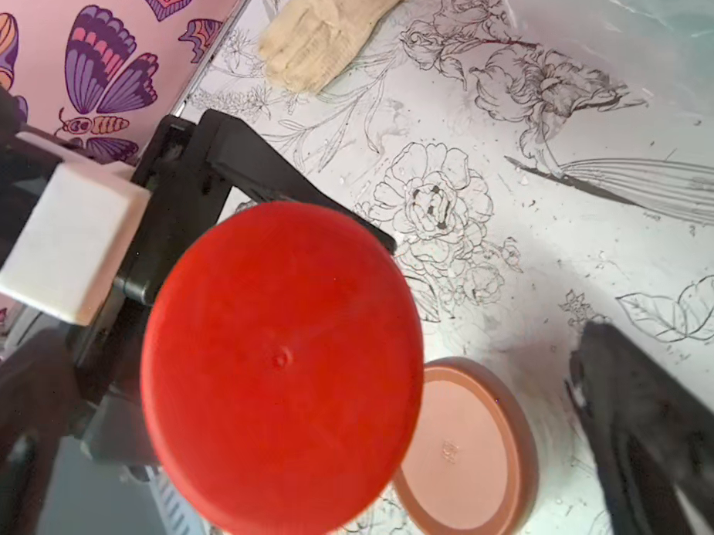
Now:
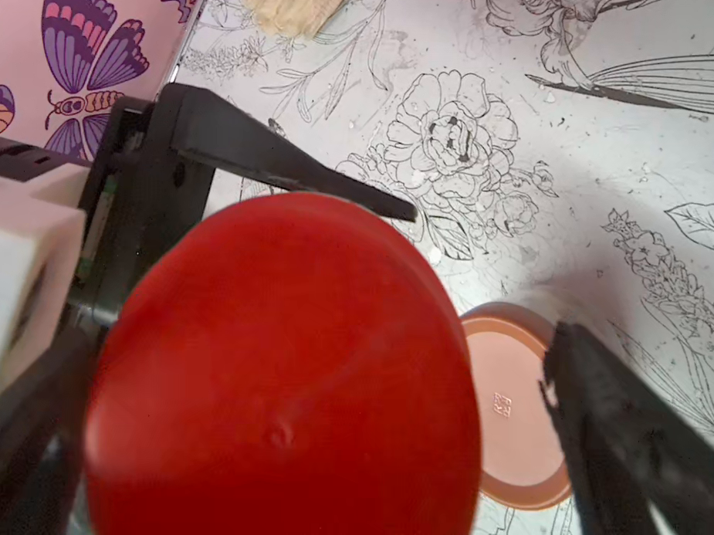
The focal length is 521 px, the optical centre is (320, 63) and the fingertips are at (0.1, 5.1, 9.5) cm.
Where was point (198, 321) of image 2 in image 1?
[233, 272]
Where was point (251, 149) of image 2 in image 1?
[270, 172]
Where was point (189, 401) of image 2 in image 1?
[223, 325]
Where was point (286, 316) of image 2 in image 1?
[296, 276]
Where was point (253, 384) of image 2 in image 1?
[268, 320]
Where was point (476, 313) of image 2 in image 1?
[437, 363]
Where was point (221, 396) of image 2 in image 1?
[245, 325]
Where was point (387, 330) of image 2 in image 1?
[367, 297]
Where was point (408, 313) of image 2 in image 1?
[383, 289]
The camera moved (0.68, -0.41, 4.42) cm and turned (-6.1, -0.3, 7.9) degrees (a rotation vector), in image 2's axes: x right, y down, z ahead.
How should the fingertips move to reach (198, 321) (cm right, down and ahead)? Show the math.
Match in image 1: (233, 272)
Lens distortion: small
Without the rotation = (233, 272) rotated by (6.1, 0.3, -7.9) degrees = (264, 219)
Shift in y = 219 − 321 = -102 px
Pixels from centre = 219 − 63 = 156 px
Depth = (focal length × move down − pixels from centre × move ahead) / shift = (521 × (-0.41) − 156 × 4.42) / (-102) = (-213.61 − 689.52) / (-102) = -903.13 / (-102) = 8.9 cm
Right of the camera ≈ -2.1 cm
Down from the camera ≈ 4.1 cm
Offset = (right, down, depth) − fingertips = (-2.1, 4.1, 8.9) − (0.1, 5.1, 9.5) = (-2.2, -1.0, -0.6) cm
Between the fingers? maybe
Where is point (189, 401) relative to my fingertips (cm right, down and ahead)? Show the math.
Match in image 1: (223, 325)
Lens distortion: small
Without the rotation = (223, 325) rotated by (6.1, 0.3, -7.9) degrees = (262, 269)
Shift in y = 269 − 401 = -132 px
Pixels from centre = 269 − 63 = 206 px
Depth = (focal length × move down − pixels from centre × move ahead) / shift = (521 × (-0.41) − 206 × 4.42) / (-132) = (-213.61 − 910.52) / (-132) = -1124.13 / (-132) = 8.5 cm
Right of the camera ≈ -2.1 cm
Down from the camera ≈ 5.1 cm
Offset = (right, down, depth) − fingertips = (-2.1, 5.1, 8.5) − (0.1, 5.1, 9.5) = (-2.2, 0.0, -1.0) cm
Between the fingers? maybe
